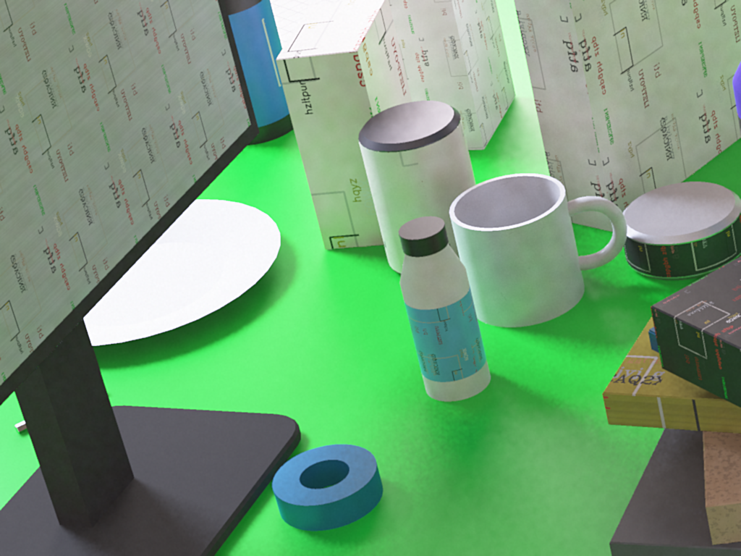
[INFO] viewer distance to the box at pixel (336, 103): 1.72m
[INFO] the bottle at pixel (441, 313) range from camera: 1.53m
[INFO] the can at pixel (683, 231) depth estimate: 1.62m
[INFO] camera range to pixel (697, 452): 1.40m
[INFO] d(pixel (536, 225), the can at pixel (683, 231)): 0.10m
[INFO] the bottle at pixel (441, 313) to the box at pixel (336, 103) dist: 0.25m
